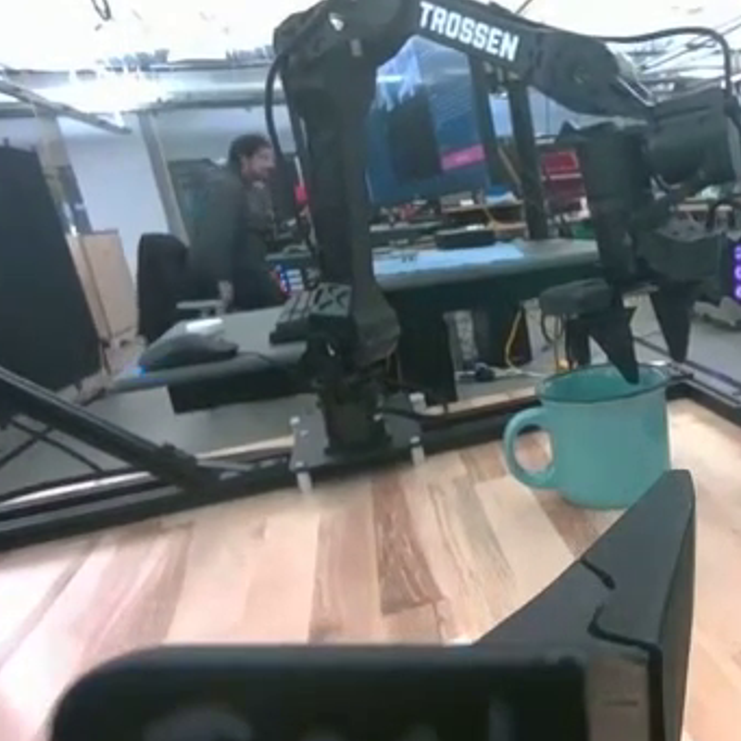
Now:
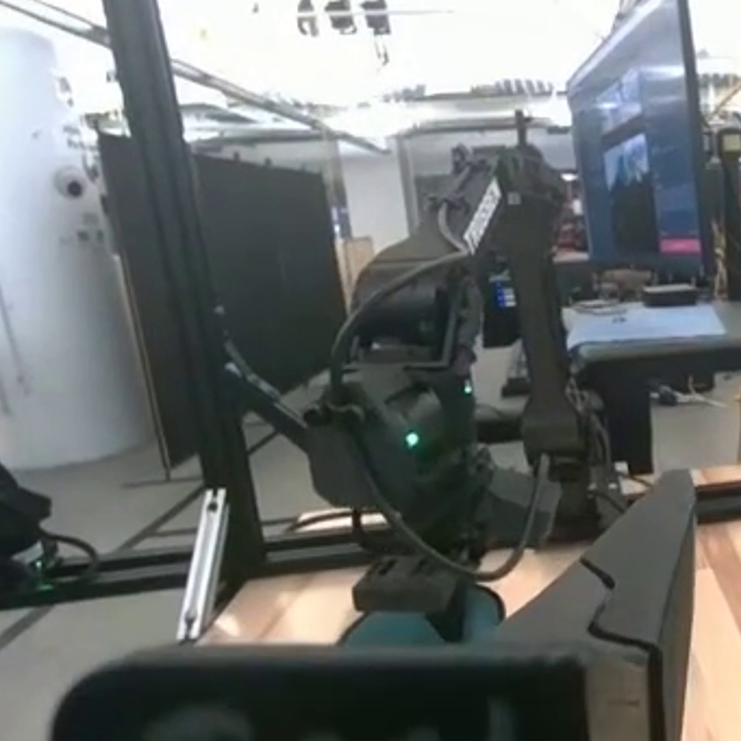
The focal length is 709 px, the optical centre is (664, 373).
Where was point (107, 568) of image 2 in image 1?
out of view
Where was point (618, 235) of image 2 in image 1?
[398, 164]
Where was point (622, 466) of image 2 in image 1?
[418, 396]
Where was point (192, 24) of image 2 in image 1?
out of view
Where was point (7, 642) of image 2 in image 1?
out of view
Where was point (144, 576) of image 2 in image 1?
out of view
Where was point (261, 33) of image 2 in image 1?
out of view
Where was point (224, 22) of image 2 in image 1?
out of view
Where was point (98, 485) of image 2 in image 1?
out of view
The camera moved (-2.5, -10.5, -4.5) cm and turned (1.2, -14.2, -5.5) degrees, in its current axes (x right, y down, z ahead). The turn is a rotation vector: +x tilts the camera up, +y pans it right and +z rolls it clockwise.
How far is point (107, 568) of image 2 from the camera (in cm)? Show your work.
In image 1: out of view, so can't triangulate
Depth by eye ≈ 77.4 cm
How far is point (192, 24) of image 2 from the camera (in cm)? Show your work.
In image 1: out of view, so can't triangulate
Depth by eye ≈ 465.4 cm
